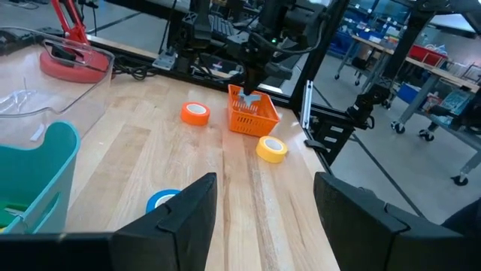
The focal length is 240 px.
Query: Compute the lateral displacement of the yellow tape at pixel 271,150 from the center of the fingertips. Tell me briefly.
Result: Close to 1.8 inches to the right.
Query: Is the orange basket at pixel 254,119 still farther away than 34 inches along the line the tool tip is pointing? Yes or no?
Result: No.
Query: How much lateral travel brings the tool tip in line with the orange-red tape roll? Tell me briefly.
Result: Just about 4.3 inches to the left.
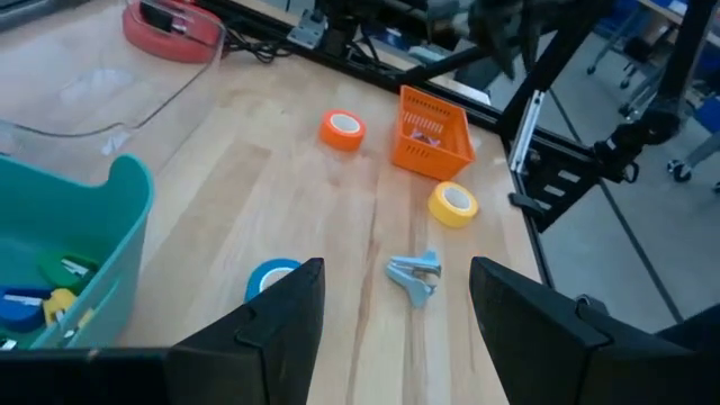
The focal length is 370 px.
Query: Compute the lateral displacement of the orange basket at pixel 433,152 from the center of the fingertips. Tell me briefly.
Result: Close to 3.3 inches to the right.
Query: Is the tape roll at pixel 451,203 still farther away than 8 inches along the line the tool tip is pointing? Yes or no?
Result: Yes.
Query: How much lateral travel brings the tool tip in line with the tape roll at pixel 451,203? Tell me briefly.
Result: Just about 4.0 inches to the right.
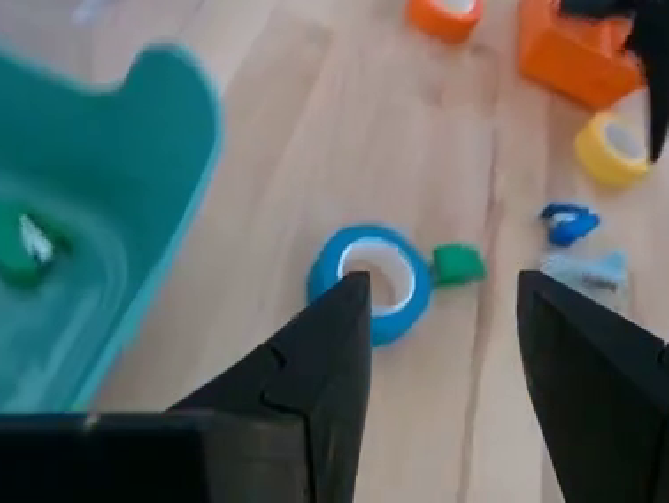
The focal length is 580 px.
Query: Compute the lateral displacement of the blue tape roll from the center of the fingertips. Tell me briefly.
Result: Close to 0.9 inches to the left.
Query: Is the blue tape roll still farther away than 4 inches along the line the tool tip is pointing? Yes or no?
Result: Yes.
